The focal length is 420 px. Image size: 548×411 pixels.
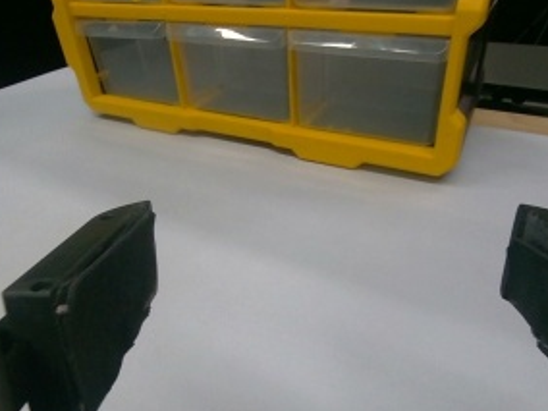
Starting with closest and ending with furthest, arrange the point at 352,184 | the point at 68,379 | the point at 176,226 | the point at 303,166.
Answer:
the point at 68,379 < the point at 176,226 < the point at 352,184 < the point at 303,166

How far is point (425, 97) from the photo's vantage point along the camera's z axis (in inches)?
11.73

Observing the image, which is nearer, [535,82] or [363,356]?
[363,356]

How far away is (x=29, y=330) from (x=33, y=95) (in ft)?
1.976

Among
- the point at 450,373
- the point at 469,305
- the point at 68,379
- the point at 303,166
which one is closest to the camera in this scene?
the point at 68,379

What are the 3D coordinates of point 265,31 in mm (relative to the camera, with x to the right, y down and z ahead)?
(-6, -135, 325)

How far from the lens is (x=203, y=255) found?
0.272 meters

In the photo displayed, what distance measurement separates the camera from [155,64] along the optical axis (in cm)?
40.9

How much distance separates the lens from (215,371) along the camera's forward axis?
0.661 feet

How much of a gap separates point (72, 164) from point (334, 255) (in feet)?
0.876

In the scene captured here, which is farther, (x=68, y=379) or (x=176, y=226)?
(x=176, y=226)

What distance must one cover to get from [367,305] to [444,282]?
0.048 meters

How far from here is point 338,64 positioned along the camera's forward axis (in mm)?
317

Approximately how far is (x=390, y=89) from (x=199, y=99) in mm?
187

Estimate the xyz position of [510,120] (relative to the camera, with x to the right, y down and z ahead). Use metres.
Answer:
(0.243, -0.087, 0.420)

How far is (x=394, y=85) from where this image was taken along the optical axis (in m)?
0.305

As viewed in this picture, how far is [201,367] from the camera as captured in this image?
0.668 feet

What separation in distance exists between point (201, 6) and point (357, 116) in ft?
0.520

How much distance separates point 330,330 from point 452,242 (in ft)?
0.347

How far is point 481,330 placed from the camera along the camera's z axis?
20.7cm

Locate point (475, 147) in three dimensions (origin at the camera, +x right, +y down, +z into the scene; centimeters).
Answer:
(17.8, -5.1, 36.3)

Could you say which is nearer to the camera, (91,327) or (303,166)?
(91,327)

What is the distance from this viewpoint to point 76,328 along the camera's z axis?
6.6cm
